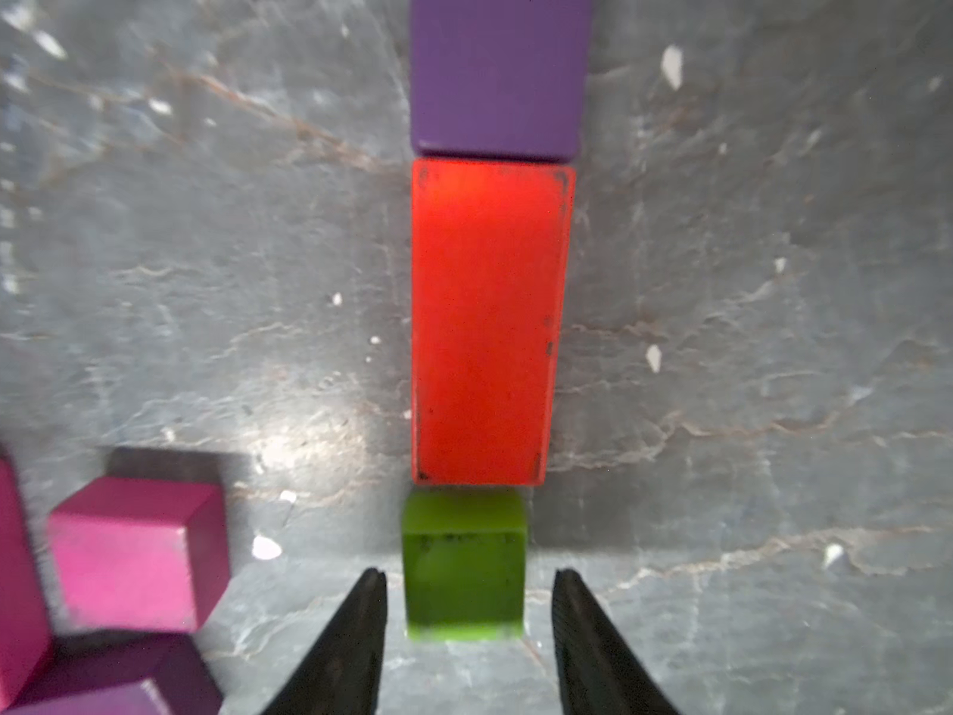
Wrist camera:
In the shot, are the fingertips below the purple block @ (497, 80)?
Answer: yes
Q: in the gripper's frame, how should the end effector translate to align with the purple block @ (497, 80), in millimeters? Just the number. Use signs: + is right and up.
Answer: 3, 97
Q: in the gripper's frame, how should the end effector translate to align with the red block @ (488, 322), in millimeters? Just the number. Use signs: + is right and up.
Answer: 2, 59
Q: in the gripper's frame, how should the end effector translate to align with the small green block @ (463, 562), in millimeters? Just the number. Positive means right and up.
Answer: -3, 8
